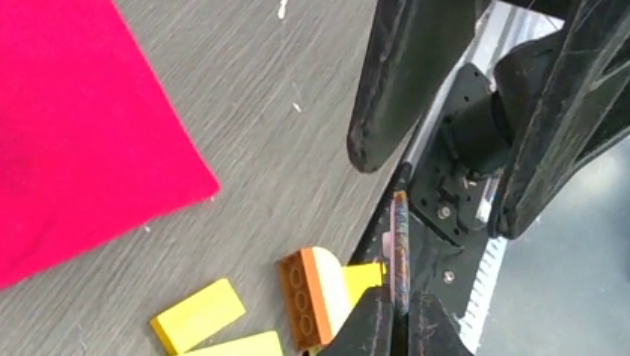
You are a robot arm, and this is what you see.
Operator: Depth reading at the point at 65,187, in inches?
Robot: 15.4 inches
Operator: Straight-line distance, the point at 617,337 to the point at 65,187, in inches?
Robot: 21.4 inches
Operator: Give the 3D distance separating the point at 317,222 and the point at 323,135. Measure in inches.
Robot: 2.9 inches
